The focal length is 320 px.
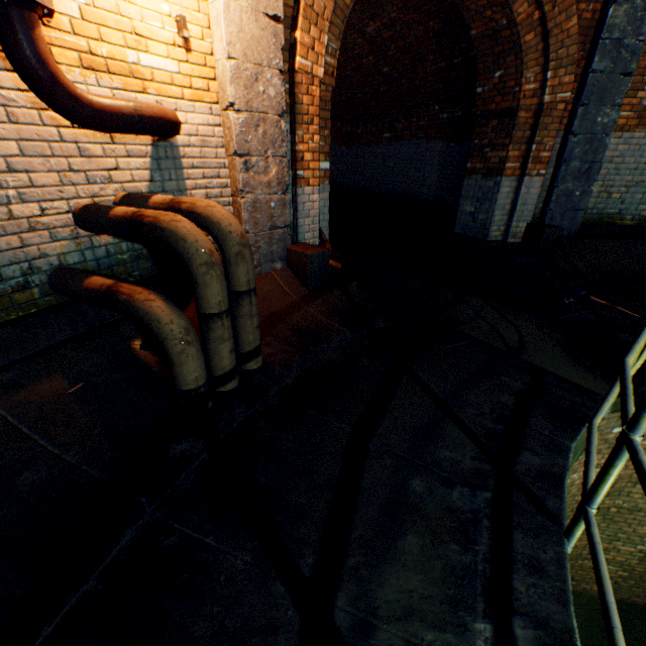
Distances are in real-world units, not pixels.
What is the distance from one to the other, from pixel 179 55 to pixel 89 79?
81 centimetres

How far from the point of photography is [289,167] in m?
3.66

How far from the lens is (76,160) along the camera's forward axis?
92.2 inches

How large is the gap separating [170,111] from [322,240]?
2.38 m

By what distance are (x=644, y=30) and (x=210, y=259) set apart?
6.90 meters

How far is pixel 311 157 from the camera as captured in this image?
3904 mm

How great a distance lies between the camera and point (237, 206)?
3.46m

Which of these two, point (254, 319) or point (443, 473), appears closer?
point (443, 473)

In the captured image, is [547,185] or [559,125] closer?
[559,125]

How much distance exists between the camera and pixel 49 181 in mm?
2240

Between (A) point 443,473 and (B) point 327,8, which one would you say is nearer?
(A) point 443,473

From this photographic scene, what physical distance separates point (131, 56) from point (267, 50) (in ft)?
4.09

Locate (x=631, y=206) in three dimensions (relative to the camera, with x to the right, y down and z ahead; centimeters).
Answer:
(546, -207, 572)

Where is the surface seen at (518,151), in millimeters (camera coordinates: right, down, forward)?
(3253, -2849, 5379)

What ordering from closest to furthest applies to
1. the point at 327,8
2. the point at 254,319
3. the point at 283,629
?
the point at 283,629, the point at 254,319, the point at 327,8

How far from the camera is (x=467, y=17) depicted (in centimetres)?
495

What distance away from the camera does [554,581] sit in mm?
1477

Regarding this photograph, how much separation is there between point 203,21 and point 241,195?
141 cm

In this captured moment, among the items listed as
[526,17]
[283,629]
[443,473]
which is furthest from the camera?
[526,17]

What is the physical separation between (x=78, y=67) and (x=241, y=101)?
4.20 ft

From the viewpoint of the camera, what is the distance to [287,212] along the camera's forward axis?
3852 mm

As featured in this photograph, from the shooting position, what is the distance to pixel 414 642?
1.28m

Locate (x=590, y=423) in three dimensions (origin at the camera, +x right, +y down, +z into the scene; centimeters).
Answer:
(168, 63, 202)
